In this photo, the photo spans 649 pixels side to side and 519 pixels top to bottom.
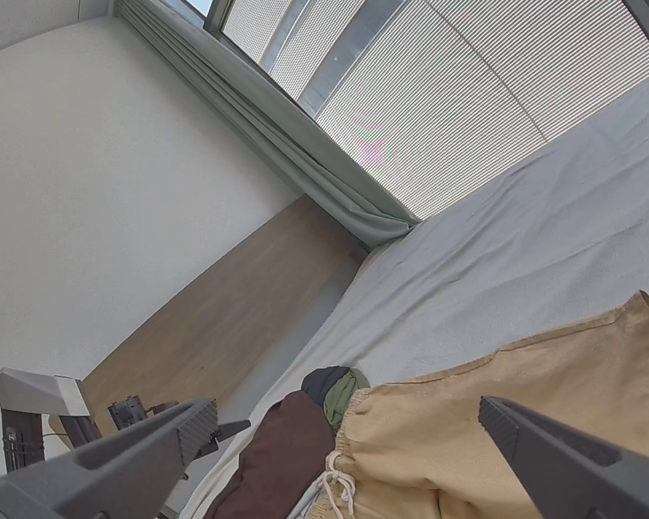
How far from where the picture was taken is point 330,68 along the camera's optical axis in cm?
117.9

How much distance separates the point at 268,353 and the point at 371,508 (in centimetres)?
81.2

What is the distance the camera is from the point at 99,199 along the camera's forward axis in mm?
980

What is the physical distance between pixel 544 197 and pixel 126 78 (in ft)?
6.471

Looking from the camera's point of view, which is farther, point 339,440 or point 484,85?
point 484,85

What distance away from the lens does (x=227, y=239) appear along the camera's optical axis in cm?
120.7

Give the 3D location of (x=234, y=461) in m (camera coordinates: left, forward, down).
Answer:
(0.253, 0.657, 0.547)

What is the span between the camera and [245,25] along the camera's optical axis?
127.5 cm

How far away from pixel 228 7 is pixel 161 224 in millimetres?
1275

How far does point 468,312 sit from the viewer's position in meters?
0.484

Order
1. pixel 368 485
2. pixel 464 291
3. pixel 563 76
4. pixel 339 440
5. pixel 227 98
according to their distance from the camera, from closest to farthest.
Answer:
pixel 368 485, pixel 339 440, pixel 464 291, pixel 563 76, pixel 227 98

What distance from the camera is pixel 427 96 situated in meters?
1.013

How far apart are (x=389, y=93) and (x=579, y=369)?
1.205 metres

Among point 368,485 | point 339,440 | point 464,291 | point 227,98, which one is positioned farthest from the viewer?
point 227,98

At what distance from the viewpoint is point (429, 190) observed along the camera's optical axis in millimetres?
1234

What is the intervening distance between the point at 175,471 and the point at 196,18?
2085 millimetres

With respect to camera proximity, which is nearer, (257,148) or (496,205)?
(496,205)

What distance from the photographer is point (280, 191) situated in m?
1.462

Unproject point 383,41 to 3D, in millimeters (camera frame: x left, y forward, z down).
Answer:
(-231, 980, -908)

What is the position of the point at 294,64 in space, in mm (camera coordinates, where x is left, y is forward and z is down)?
(164, 1262, -986)

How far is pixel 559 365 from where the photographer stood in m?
0.239

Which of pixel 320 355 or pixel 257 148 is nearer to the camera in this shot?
pixel 320 355
